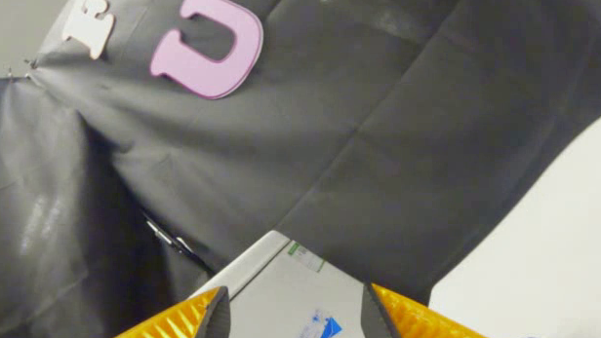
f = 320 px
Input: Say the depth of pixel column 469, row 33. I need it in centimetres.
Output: 56.7 cm.
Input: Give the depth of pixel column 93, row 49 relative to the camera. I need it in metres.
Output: 0.791 m.
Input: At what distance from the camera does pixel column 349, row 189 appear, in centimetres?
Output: 66.9 cm.
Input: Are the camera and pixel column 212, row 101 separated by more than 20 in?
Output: Yes.
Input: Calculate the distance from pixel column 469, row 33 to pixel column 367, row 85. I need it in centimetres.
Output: 27.7 cm.
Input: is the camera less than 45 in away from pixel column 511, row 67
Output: Yes.
